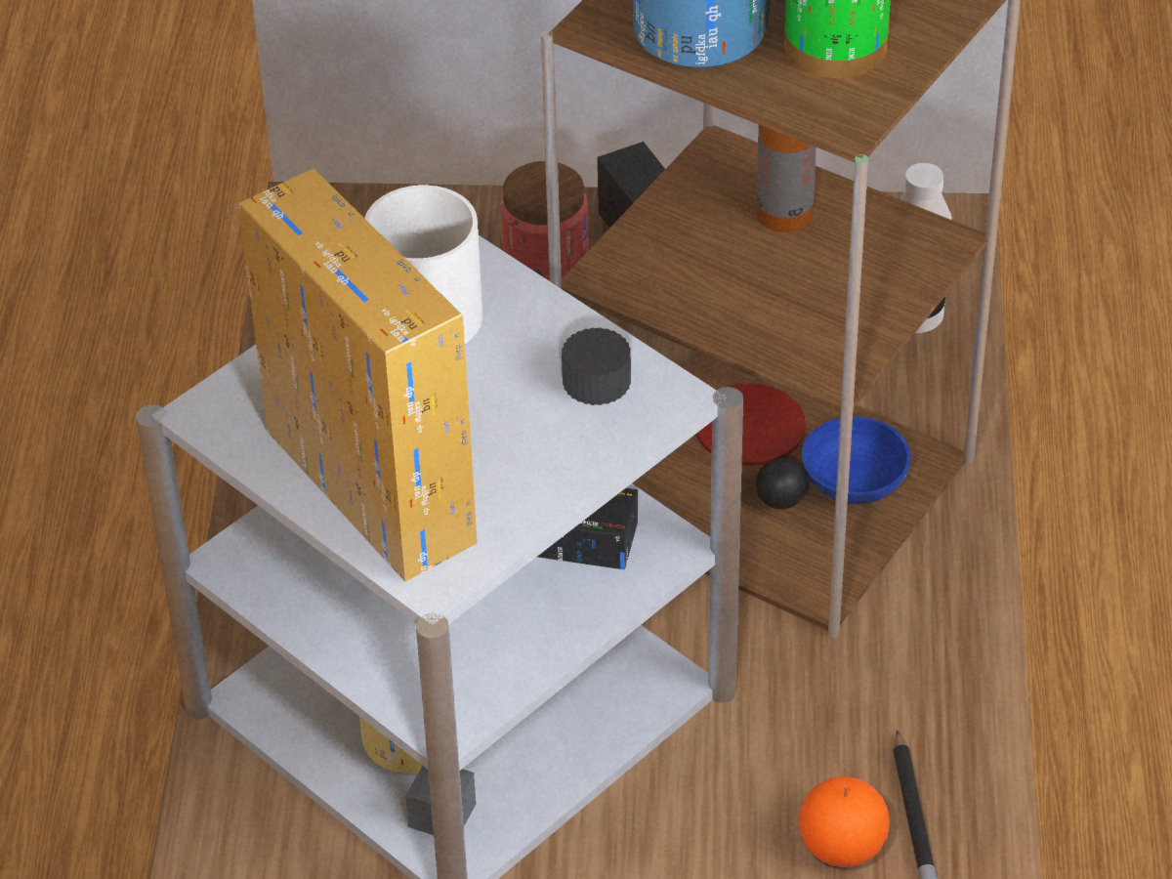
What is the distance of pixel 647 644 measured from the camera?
2.377m

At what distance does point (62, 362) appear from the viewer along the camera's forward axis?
368.7 cm

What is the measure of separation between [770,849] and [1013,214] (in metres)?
1.722

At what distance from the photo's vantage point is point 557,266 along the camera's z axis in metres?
2.299

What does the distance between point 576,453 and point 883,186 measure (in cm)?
82.0

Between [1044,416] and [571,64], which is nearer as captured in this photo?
[571,64]

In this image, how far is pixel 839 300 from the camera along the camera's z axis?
2302mm

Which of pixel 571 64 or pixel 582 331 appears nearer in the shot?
pixel 582 331

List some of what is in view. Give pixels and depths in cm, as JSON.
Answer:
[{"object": "ball", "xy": [780, 483], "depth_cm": 244.8}, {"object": "cap", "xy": [596, 366], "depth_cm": 211.9}]

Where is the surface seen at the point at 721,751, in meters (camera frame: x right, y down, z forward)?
(0.099, 0.227, 2.318)

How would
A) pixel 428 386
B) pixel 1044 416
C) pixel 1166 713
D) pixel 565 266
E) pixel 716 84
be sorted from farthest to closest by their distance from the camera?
pixel 1044 416, pixel 1166 713, pixel 565 266, pixel 716 84, pixel 428 386

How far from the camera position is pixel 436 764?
2.085m

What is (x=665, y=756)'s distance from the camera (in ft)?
7.598

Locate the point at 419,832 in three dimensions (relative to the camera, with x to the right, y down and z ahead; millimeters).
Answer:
(-118, 279, 2258)

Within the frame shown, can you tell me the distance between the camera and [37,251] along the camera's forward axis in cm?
382.2

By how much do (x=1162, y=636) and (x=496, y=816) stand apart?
129.4 centimetres

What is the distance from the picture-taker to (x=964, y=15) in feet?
7.081

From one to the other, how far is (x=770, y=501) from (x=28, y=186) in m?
1.705
